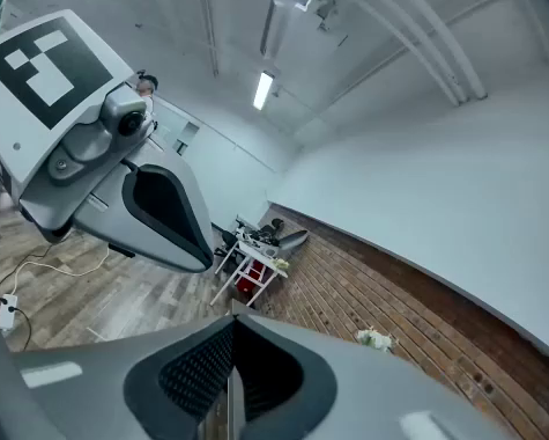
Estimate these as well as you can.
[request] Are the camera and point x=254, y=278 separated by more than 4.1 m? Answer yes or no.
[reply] No.
